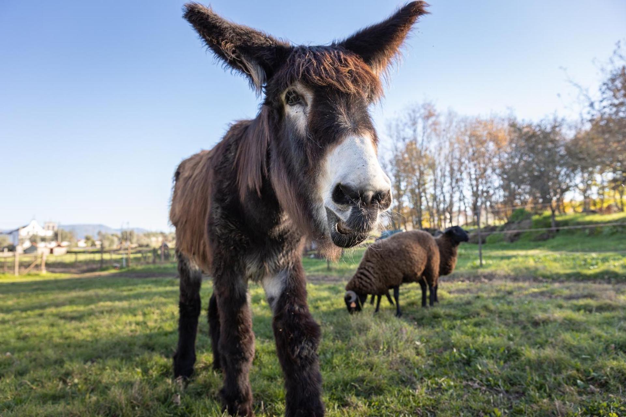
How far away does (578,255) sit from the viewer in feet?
41.6

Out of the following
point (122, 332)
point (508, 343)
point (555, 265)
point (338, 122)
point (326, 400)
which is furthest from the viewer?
point (555, 265)

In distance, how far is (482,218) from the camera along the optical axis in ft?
43.2

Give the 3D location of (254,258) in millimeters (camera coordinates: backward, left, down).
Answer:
(-2578, 476, 406)

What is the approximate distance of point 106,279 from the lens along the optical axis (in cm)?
1691

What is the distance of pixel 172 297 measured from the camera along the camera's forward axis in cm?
954

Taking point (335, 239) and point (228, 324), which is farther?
point (228, 324)

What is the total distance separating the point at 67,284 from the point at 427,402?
18.6 meters

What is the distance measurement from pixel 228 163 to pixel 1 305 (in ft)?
40.1

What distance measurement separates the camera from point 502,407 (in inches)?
107

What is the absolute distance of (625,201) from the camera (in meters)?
20.2

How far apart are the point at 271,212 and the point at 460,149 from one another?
699 inches

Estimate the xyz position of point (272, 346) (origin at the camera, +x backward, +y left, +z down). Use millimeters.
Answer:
(-4527, 578, 1981)

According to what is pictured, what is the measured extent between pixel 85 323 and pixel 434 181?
10.4 meters

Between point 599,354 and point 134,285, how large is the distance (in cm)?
1496

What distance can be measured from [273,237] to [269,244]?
8cm

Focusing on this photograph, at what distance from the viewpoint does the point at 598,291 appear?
6.71 metres

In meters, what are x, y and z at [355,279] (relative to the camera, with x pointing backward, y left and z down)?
(-6.76, -0.91, 1.53)

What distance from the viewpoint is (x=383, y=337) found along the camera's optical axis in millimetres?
4301

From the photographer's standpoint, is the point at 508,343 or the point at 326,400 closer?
the point at 326,400

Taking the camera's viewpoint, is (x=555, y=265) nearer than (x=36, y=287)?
Yes

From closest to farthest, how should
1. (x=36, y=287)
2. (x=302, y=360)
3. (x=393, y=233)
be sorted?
(x=302, y=360) → (x=393, y=233) → (x=36, y=287)

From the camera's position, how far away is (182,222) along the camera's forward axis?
12.4 ft
